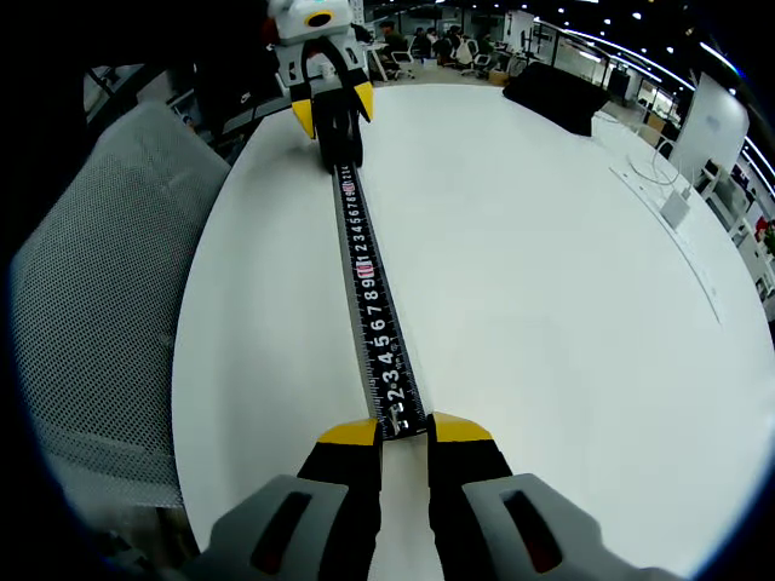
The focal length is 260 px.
<question>Measure the width of the tape measure from the image. Answer in cm.</question>
<answer>About 2.6 centimeters.</answer>
<question>So how far away from us is the tape measure in this picture (cm)?</question>
<answer>It's about 13.5 centimeters away.</answer>
